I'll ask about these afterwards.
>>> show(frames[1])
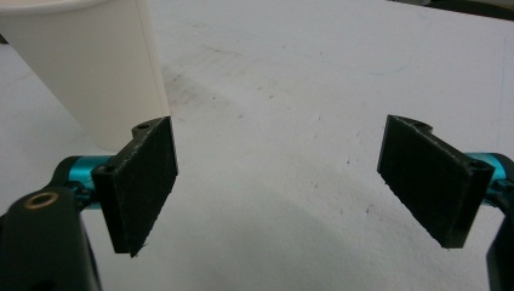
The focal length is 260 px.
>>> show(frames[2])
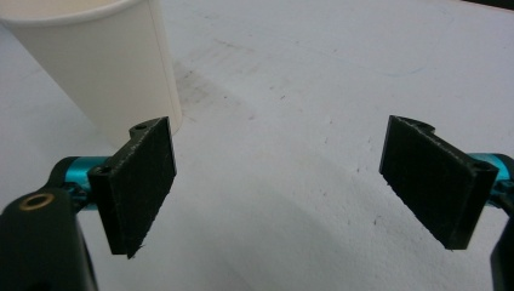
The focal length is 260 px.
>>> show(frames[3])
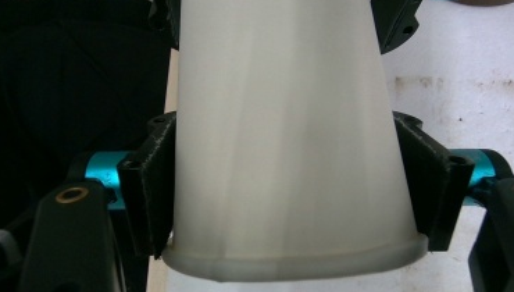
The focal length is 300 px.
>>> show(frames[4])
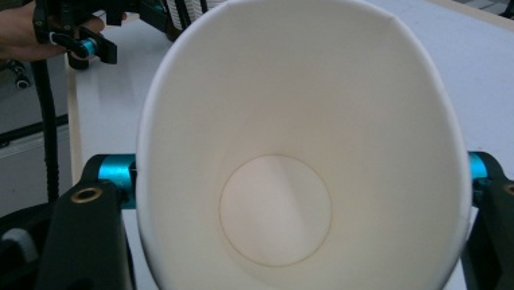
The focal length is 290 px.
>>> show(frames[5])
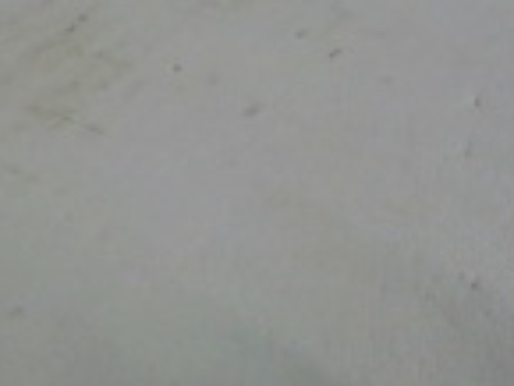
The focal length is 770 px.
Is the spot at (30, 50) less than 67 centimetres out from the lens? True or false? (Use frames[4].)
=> true
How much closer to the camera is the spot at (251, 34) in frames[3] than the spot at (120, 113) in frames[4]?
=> 24.6 centimetres
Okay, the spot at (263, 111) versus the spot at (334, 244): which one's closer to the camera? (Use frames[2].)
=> the spot at (334, 244)
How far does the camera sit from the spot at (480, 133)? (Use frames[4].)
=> 24.5 centimetres
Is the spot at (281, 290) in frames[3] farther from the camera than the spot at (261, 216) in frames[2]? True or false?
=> true
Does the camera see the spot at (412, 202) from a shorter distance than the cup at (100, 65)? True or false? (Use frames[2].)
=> true
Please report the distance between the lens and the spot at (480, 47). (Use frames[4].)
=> 33.4 centimetres
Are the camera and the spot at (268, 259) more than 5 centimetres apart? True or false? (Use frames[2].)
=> true
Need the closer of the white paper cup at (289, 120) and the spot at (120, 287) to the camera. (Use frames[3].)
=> the spot at (120, 287)
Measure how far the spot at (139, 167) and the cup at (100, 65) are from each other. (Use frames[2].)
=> 6.8 centimetres
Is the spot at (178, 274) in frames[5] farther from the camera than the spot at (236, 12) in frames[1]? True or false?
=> false
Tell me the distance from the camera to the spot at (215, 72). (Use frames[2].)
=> 22.9 centimetres
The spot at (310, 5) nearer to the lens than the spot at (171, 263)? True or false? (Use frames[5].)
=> false
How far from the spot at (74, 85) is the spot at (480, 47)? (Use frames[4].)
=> 49.6 centimetres
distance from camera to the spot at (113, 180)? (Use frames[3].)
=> 7.9 centimetres
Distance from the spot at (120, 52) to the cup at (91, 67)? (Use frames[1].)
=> 1.5 centimetres
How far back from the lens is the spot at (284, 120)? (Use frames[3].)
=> 7.2 centimetres
